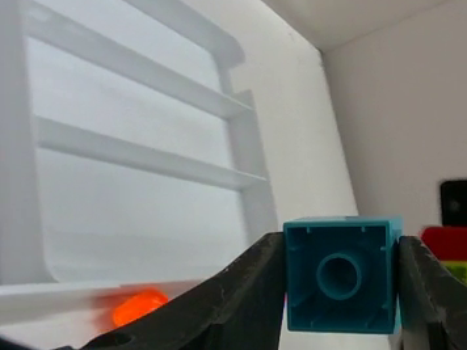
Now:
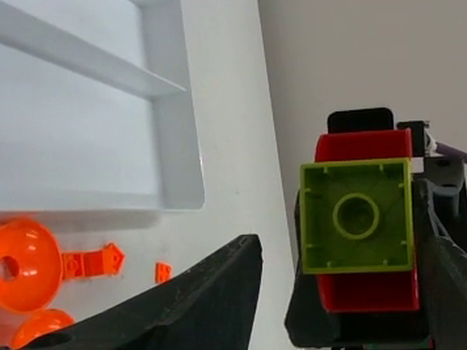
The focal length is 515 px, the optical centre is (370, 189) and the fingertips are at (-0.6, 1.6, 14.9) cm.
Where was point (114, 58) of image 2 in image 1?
[207, 165]
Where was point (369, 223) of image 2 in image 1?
[353, 283]
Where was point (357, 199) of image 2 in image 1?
[339, 260]
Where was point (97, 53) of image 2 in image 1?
[194, 163]
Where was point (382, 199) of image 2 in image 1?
[364, 260]
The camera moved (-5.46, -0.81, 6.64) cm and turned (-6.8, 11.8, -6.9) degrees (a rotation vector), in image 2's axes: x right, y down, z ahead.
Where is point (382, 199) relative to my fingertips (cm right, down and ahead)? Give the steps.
Same point in image 1: (364, 260)
Lens distortion: small
Without the rotation = (364, 260) rotated by (6.8, -11.8, 6.9) degrees = (252, 192)
Disparity in x = 252 − 382 = -130 px
Pixels from centre = 252 − 370 = -118 px
Depth = (focal length × move right − pixels from centre × move ahead) ÷ disparity = (515 × (-5.46) − (-118) × 6.64) ÷ (-130) = (-2811.9 − (-783.52)) ÷ (-130) = -2028.38 ÷ (-130) = 15.6 cm
Right of the camera = (x − centre x) × depth ÷ focal length = (382 − 370) × 15.6 ÷ 515 = 0.4 cm
Down from the camera = (y − centre y) × depth ÷ focal length = (199 − 189) × 15.6 ÷ 515 = 0.3 cm
Offset = (right, down, depth) − fingertips = (0.4, 0.3, 15.6) − (-0.6, 1.6, 14.9) = (1.0, -1.3, 0.7) cm
Between the fingers? maybe
